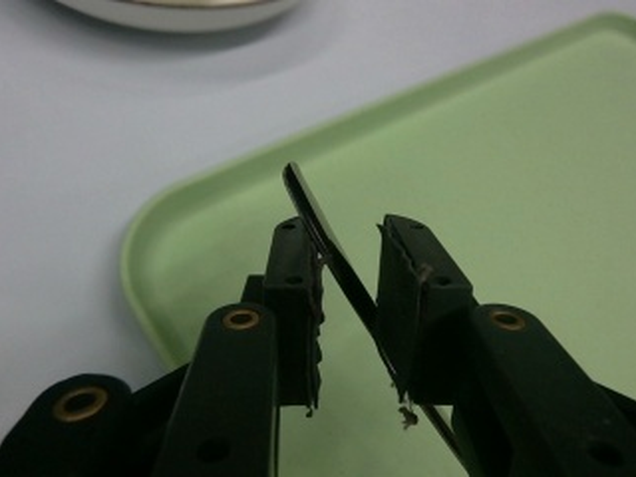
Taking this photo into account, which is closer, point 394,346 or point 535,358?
point 535,358

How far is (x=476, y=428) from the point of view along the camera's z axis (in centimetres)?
7.0

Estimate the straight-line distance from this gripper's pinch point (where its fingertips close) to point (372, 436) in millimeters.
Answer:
59

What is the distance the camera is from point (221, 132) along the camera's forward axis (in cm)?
19.0

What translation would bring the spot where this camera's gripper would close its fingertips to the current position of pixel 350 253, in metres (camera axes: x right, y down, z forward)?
(0.006, -0.002, 0.053)

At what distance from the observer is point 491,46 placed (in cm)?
27.4

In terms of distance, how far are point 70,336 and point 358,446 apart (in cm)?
9.6

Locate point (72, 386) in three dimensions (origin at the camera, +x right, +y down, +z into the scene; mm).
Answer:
(-35, 21, 60)

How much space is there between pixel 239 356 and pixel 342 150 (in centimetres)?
14.3

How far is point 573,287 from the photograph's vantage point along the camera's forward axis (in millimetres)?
183

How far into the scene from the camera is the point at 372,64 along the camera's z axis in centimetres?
23.8

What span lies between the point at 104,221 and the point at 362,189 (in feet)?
0.336

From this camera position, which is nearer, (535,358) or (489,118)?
(535,358)

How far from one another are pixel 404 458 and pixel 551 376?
87 millimetres

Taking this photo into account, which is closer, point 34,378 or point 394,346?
point 394,346

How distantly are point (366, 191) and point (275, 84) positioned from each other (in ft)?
0.249

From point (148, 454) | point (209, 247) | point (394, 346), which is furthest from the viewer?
point (209, 247)

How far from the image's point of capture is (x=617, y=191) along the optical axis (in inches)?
8.76

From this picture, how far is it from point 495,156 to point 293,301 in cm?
17.5

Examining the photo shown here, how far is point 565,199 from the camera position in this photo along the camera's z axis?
211 mm

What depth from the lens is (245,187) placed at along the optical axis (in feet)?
0.557

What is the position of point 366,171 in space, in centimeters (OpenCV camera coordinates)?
(2.1, -2.9, 19.1)

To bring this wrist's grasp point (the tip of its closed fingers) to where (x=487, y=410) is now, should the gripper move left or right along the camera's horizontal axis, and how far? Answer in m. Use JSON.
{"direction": "right", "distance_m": 0.020}

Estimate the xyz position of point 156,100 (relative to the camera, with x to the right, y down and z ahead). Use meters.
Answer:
(-0.073, -0.062, 0.192)

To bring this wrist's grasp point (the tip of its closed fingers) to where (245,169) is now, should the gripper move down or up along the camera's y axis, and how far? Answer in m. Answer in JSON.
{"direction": "up", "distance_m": 0.034}

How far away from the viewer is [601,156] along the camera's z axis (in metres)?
0.235

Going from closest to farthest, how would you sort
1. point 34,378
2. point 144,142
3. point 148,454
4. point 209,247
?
point 148,454, point 34,378, point 209,247, point 144,142
